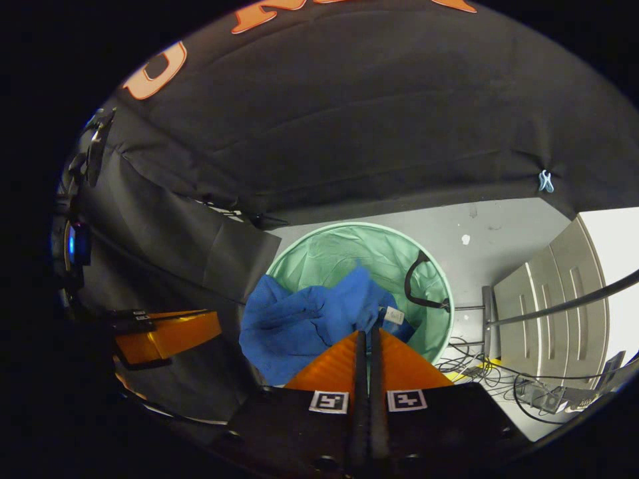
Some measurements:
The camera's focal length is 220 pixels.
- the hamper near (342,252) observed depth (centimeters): 55.8
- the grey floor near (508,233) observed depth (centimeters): 67.6
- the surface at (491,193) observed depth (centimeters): 75.1
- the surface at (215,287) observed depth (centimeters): 95.9
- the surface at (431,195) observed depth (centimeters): 86.0
